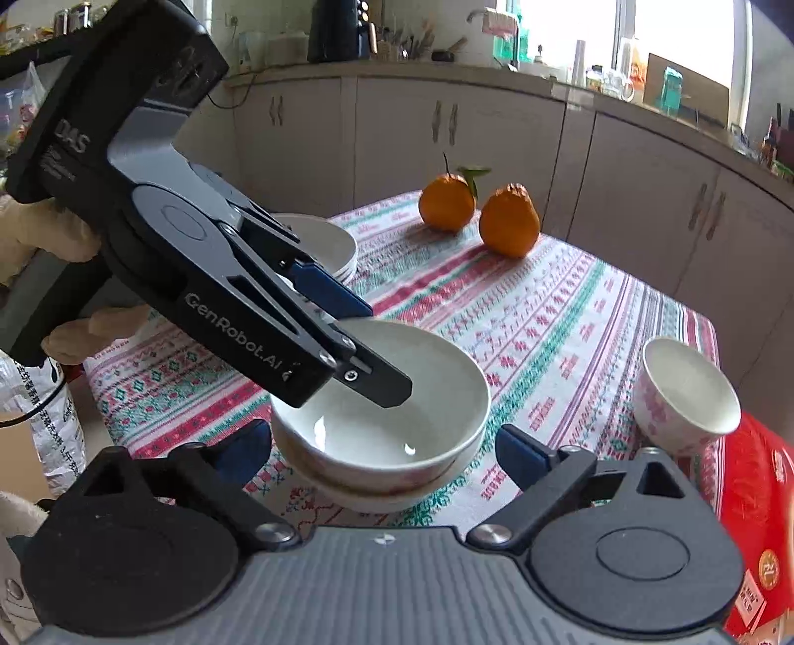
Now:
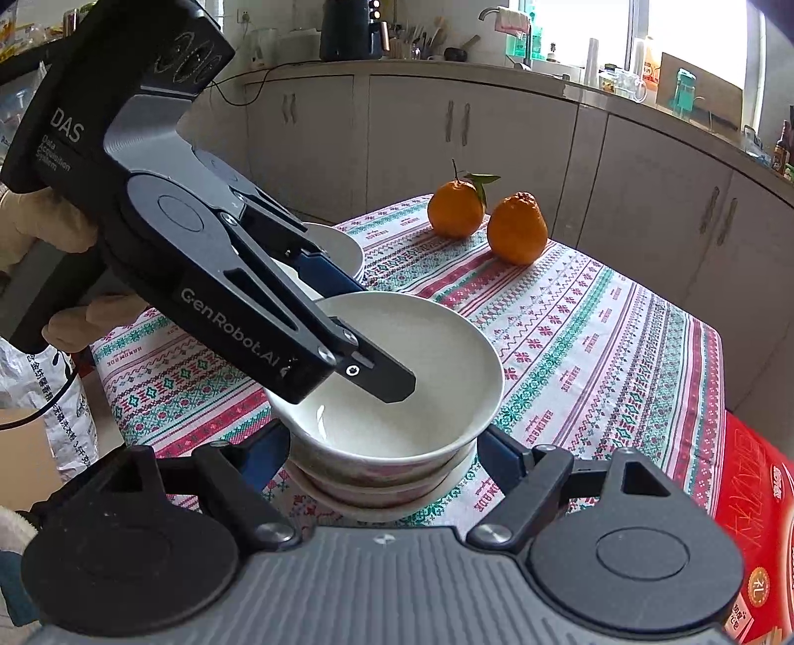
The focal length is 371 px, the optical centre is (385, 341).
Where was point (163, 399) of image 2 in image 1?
[150, 392]
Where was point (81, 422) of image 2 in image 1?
[68, 427]
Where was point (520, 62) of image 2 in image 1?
[507, 63]
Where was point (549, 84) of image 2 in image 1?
[536, 84]
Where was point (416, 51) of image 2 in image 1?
[403, 53]
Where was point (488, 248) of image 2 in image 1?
[480, 242]
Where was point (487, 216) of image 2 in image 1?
[478, 210]
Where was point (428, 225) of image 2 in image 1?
[419, 219]
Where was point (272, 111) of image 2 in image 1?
[259, 114]
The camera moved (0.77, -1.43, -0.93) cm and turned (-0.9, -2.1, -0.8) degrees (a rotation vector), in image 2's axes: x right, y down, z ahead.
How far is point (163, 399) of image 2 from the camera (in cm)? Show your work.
In image 1: (150, 392)
Lens distortion: too large to triangulate
Depth by eye ≈ 26.3 cm
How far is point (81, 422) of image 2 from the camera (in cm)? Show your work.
In image 1: (68, 427)
Lens distortion: too large to triangulate
Depth by eye ≈ 68.7 cm
